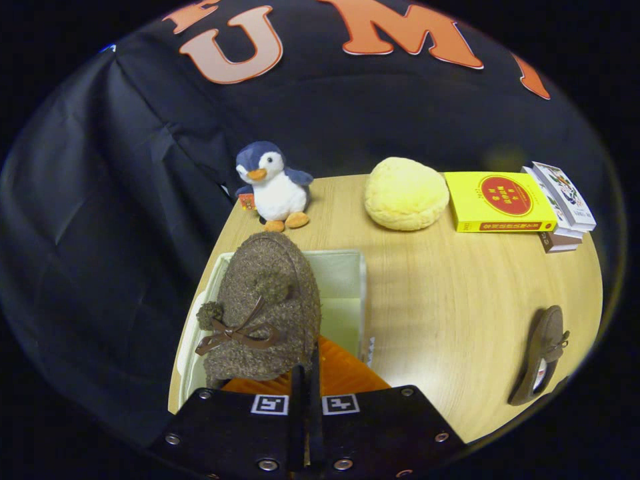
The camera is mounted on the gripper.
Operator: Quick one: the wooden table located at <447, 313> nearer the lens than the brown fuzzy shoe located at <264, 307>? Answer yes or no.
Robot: No
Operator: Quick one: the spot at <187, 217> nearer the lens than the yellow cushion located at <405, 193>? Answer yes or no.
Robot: No
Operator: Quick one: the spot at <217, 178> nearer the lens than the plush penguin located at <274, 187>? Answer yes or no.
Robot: No
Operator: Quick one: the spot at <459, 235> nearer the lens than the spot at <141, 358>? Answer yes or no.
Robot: Yes
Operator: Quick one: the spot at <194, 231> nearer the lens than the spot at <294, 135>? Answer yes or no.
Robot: No
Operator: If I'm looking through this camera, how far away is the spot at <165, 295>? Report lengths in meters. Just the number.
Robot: 0.69
